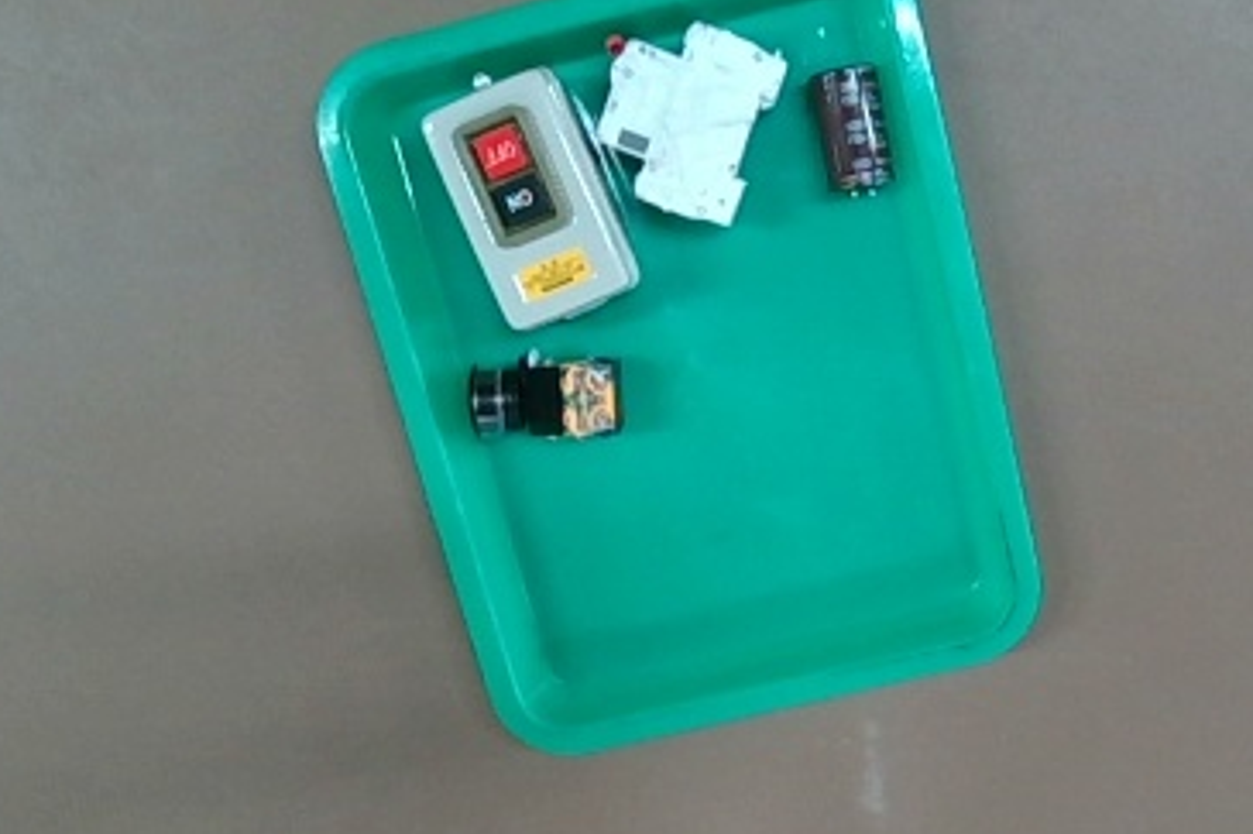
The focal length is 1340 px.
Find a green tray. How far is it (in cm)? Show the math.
Pixel: (798, 530)
Opposite edges: (402, 410), (978, 278)
Apparent span = sqrt((978 - 402)^2 + (410 - 278)^2) = 591 px
True span: about 26.3 cm
Depth = focal length * true span / apparent span = 1340 * 26.3 / 591 = 59.6 cm
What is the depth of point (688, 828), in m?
0.670
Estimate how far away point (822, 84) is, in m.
0.569
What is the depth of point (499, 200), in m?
0.557
